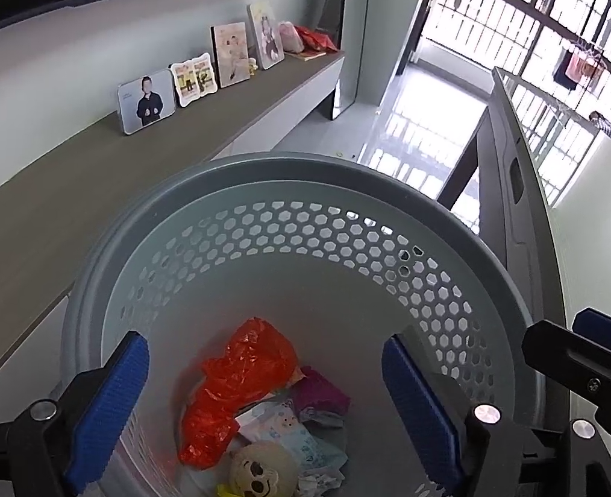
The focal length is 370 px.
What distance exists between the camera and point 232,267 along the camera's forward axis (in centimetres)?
28.7

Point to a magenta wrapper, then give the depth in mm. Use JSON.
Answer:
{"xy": [323, 392], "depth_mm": 372}

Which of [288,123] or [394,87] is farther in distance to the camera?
[394,87]

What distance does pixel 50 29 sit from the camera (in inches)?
18.84

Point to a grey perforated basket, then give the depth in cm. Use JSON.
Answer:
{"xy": [266, 165], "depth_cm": 24.2}

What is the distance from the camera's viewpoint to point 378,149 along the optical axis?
1.814 metres

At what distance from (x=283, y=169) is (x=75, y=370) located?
0.182m

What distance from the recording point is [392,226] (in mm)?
270

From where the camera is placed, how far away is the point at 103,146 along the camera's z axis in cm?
68.7

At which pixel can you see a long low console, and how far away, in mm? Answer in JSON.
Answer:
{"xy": [25, 246], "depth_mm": 478}

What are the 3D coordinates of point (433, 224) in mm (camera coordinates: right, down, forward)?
(91, -16, 251)

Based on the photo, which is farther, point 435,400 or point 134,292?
point 134,292

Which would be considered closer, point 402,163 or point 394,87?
point 402,163

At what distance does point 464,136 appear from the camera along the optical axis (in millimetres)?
2313

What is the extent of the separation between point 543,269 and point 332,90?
1632 mm

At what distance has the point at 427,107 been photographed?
8.118 ft

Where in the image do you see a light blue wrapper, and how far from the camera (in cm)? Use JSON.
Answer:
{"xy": [302, 440], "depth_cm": 33.1}

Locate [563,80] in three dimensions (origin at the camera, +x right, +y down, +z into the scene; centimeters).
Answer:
(245.6, -151.2, 256.6)

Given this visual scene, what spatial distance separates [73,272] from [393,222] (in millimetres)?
470

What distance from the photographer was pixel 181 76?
829 mm

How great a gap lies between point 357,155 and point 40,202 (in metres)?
1.419

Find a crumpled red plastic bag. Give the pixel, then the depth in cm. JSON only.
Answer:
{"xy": [242, 380], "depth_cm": 28.6}
